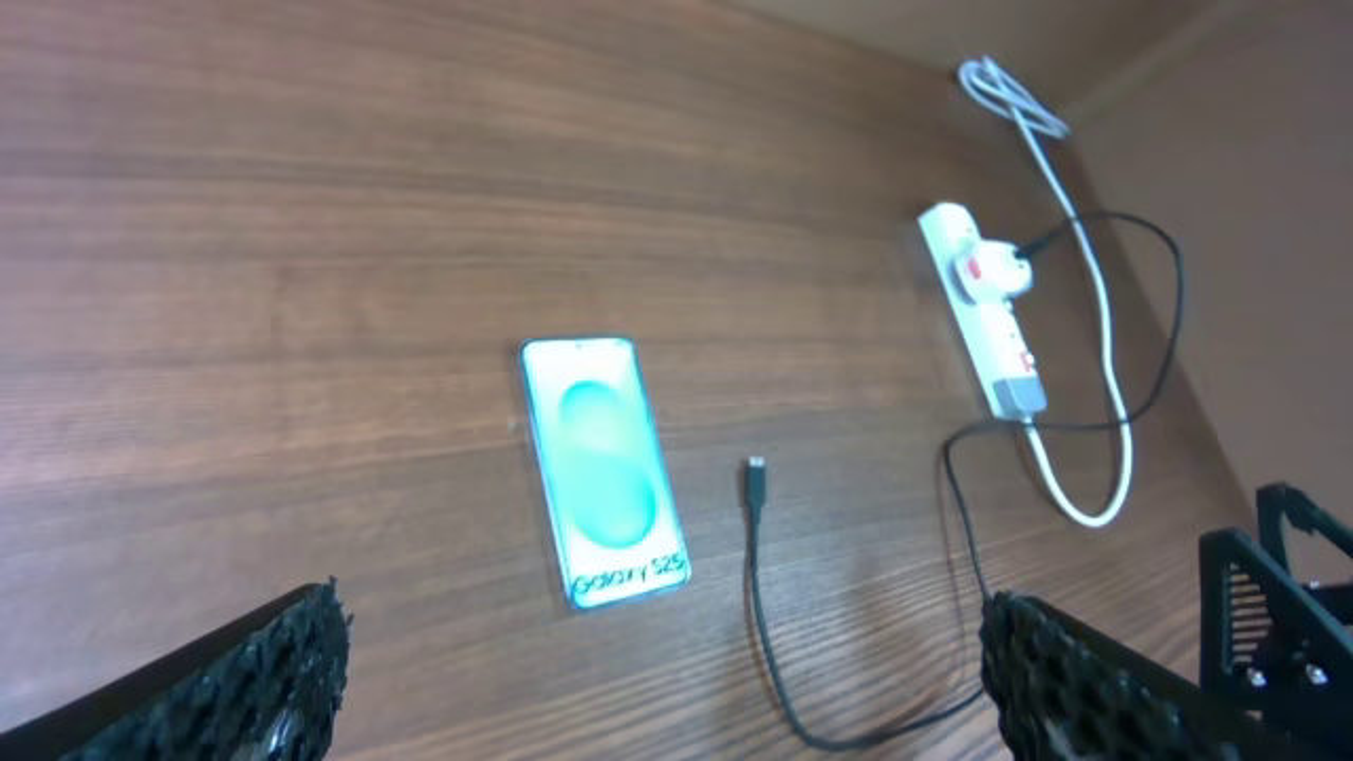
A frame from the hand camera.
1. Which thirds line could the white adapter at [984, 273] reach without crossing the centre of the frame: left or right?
right
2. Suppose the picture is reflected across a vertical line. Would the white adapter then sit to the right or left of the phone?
left
